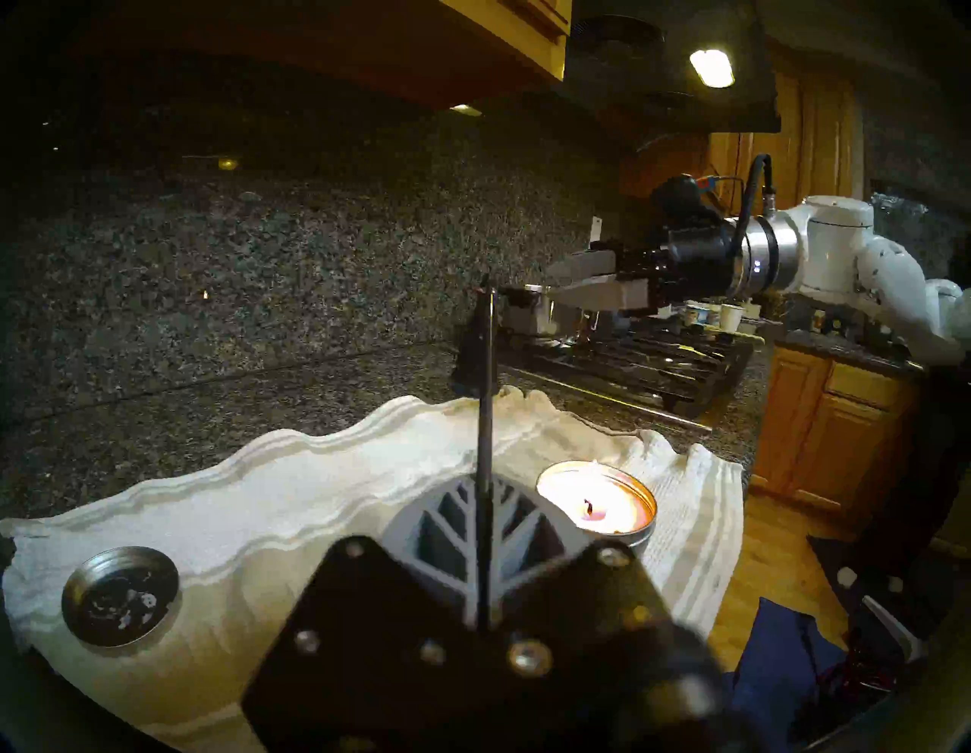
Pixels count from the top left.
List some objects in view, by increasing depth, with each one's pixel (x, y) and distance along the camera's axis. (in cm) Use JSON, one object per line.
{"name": "white striped towel", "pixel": [244, 534], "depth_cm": 23.3}
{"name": "lit candle in tin", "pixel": [598, 498], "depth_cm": 24.6}
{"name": "wooden cabinet", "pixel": [437, 53], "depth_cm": 42.5}
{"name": "black gas stove", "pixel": [670, 366], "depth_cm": 67.2}
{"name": "dark blue cloth", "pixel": [774, 674], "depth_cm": 80.1}
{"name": "white cup", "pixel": [731, 315], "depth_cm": 125.6}

